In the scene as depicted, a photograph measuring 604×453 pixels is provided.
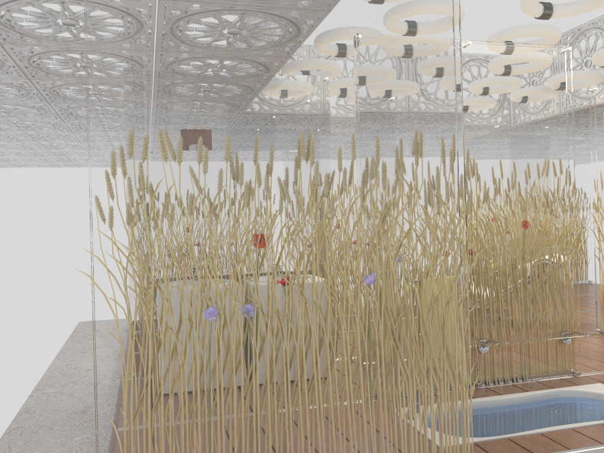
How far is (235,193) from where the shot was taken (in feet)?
8.89

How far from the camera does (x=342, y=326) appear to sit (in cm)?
284

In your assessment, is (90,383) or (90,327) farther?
(90,327)

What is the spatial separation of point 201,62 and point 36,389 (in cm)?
403

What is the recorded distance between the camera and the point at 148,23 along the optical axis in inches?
103

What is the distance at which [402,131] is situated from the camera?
291 centimetres

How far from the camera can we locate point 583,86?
8035 mm

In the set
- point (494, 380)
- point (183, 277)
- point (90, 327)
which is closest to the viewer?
point (183, 277)

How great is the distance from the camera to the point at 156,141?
2620mm

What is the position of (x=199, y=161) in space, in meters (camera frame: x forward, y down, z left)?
(2.67, -0.29, 0.46)

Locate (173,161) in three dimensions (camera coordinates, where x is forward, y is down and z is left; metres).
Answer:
(2.64, -0.29, 0.57)

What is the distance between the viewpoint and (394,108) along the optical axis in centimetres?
290

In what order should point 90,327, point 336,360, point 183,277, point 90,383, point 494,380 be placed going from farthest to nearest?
1. point 90,327
2. point 90,383
3. point 494,380
4. point 336,360
5. point 183,277

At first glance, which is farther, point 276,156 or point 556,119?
point 556,119

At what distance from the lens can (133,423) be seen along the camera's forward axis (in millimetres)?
2604

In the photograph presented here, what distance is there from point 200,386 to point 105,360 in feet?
1.39

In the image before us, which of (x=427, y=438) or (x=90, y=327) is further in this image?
(x=90, y=327)

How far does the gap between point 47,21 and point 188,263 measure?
2.75 meters

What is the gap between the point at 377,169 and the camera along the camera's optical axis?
2883mm

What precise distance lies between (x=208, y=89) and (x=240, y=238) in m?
0.69

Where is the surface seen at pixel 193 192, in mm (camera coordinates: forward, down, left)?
(2663, -152, 485)

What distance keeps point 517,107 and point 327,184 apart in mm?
2388

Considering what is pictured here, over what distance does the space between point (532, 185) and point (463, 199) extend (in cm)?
182
